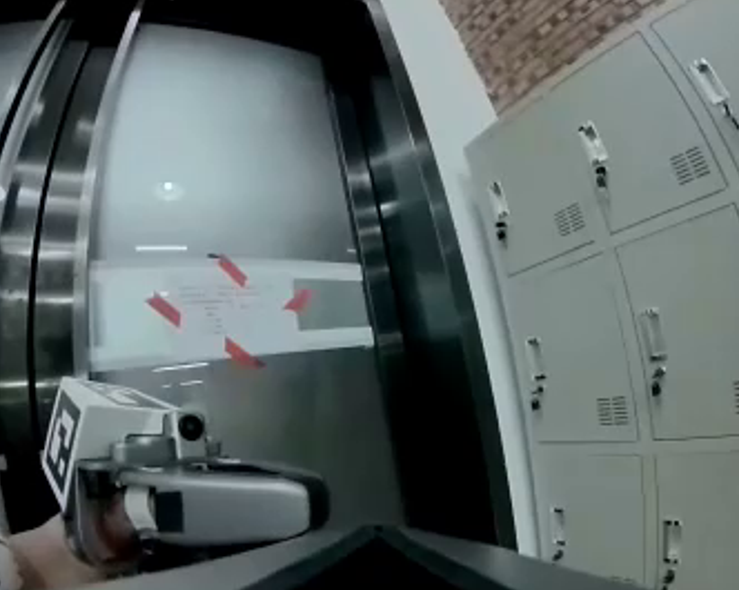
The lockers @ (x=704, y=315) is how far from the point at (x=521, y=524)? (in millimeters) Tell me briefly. That's roughly 674 millimetres.
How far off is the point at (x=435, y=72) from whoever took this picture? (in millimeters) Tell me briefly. 1230 millimetres.
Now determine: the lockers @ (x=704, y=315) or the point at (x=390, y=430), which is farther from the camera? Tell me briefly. The point at (x=390, y=430).
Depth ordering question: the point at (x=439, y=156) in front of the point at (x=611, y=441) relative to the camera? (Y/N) N
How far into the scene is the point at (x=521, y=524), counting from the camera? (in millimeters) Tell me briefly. It's 704 millimetres away.
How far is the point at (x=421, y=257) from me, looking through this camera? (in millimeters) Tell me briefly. Close to 891 millimetres.
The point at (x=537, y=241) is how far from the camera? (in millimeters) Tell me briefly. 801 millimetres, roughly.
